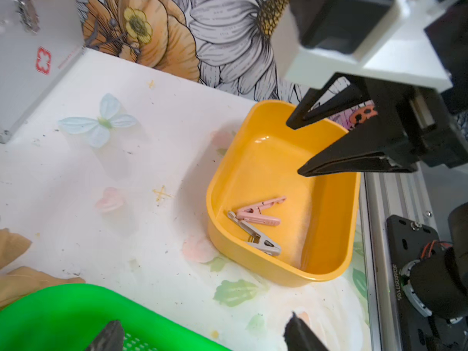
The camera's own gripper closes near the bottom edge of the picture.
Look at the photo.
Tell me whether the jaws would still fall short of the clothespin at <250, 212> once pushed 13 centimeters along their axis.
yes
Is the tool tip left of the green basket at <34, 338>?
no
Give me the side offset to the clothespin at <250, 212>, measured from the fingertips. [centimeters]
right 5.7 centimeters
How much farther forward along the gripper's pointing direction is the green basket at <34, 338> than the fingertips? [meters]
0.056 meters
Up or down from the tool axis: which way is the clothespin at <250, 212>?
down
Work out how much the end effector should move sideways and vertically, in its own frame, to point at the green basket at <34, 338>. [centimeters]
left 12.2 centimeters, down 8.2 centimeters
